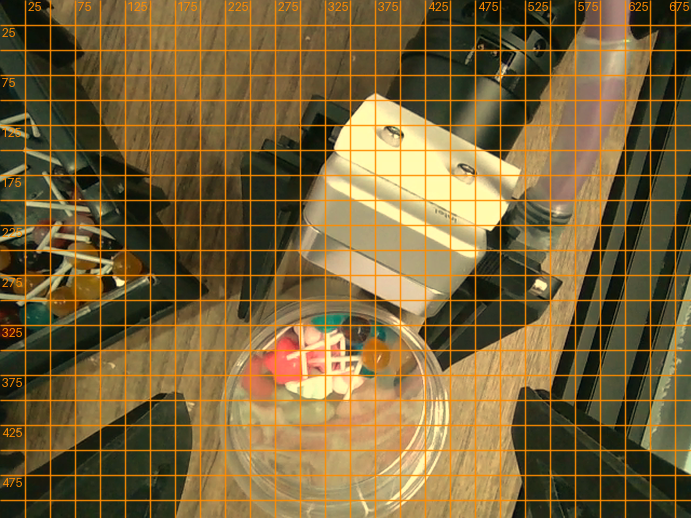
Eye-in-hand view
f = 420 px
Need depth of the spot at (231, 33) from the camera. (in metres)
0.231 m.

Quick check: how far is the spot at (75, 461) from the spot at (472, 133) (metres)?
0.144 m.

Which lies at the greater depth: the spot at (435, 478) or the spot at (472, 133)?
The spot at (435, 478).

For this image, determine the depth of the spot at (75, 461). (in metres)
0.064 m.

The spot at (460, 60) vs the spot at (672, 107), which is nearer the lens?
The spot at (460, 60).

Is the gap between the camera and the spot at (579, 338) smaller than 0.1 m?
No.

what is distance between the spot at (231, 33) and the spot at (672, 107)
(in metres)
0.264 m.

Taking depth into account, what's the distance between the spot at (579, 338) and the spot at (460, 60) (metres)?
0.187 m.

